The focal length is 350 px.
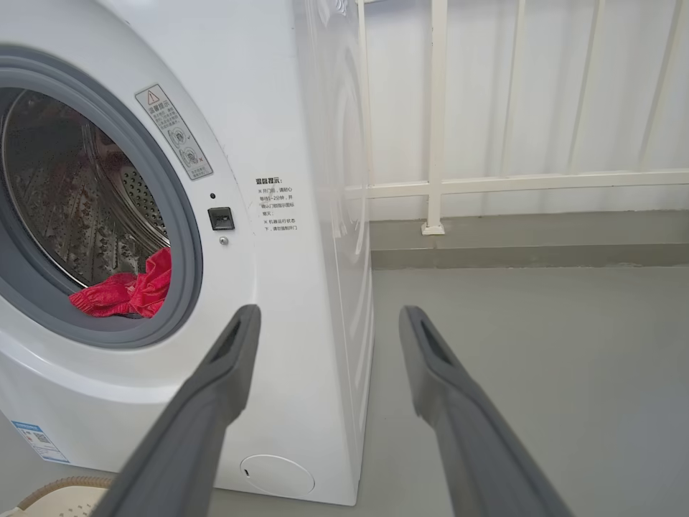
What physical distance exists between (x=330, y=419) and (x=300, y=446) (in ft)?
0.229

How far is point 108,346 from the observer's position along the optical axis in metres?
0.415

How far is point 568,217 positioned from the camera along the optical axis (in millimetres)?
1114

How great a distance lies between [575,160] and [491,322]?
0.574 m

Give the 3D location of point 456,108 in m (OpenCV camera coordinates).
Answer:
(0.320, -0.430, 1.022)

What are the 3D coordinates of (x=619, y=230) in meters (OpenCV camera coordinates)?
(0.759, -0.076, 1.005)

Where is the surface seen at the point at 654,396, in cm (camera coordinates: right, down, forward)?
(52.3, 23.4, 60.9)

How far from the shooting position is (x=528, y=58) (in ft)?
3.106

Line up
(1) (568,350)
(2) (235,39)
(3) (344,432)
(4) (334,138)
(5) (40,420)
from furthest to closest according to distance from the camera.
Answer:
(1) (568,350) → (5) (40,420) → (3) (344,432) → (4) (334,138) → (2) (235,39)

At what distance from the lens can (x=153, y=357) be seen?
41.4cm

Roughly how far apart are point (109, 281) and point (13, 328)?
136 mm

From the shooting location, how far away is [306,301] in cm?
31.9

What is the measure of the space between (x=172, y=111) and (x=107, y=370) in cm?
36.2

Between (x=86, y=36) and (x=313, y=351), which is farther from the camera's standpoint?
(x=313, y=351)

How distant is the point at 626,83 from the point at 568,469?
38.37 inches

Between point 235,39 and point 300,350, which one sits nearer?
point 235,39

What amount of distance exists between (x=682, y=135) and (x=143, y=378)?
1.400m

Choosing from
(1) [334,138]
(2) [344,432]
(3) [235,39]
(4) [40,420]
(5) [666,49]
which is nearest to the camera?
(3) [235,39]

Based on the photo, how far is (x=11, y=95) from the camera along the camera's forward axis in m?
0.334

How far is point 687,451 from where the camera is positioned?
0.520 m

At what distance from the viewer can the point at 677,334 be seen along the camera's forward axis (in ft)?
2.388

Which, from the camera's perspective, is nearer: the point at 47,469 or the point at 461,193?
the point at 47,469

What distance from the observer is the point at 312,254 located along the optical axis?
0.970ft
